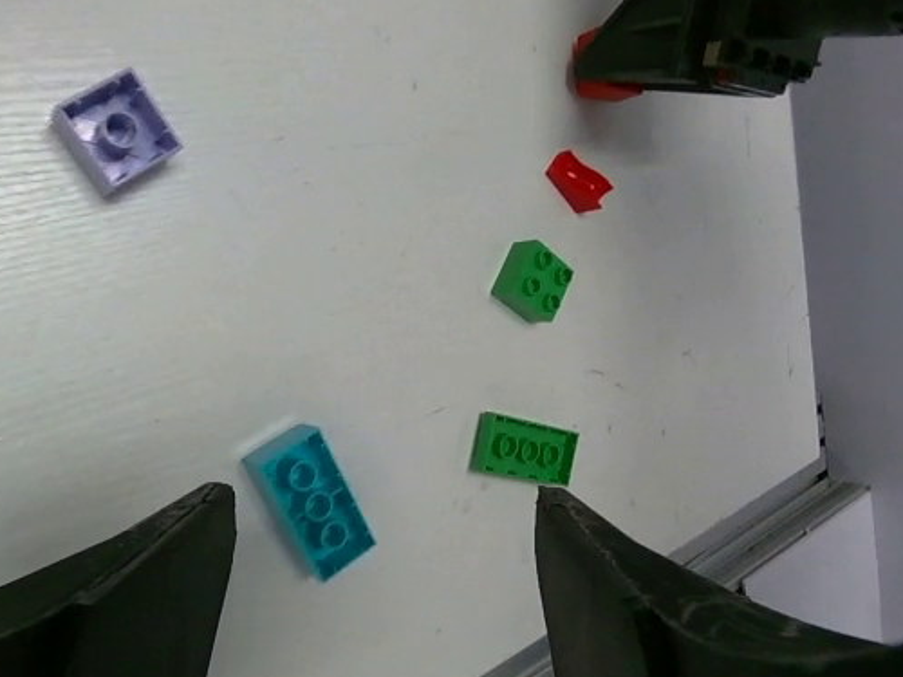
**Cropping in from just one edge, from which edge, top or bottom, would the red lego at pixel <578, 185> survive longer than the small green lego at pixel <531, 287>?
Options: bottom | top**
bottom

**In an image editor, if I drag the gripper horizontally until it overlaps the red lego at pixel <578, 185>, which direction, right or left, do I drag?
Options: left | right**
right

